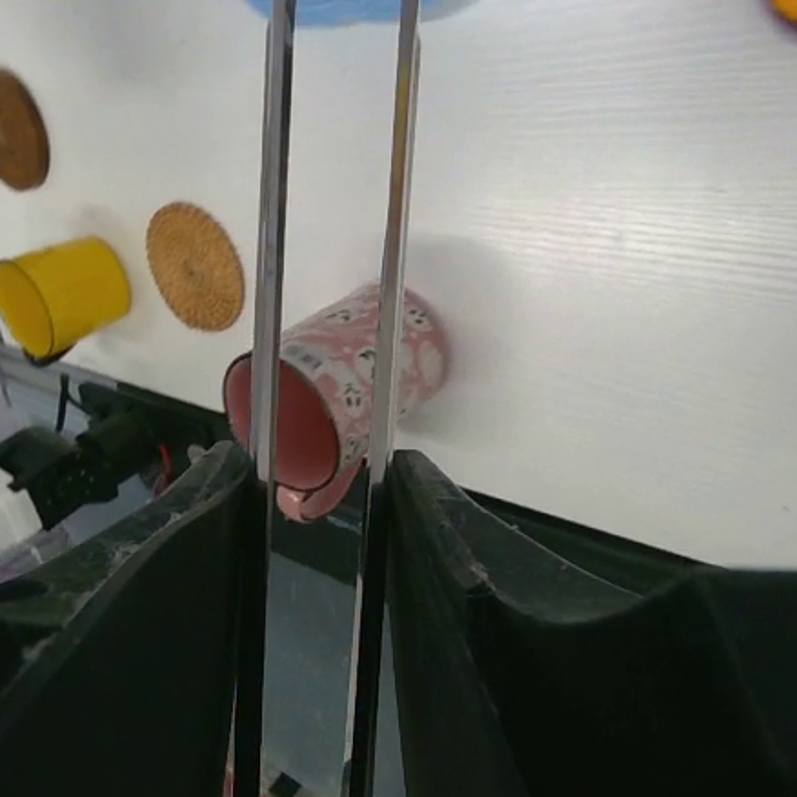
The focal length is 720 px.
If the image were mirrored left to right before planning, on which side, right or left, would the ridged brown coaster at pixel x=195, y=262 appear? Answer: right
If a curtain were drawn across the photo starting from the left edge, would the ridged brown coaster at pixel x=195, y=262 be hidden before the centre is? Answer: yes
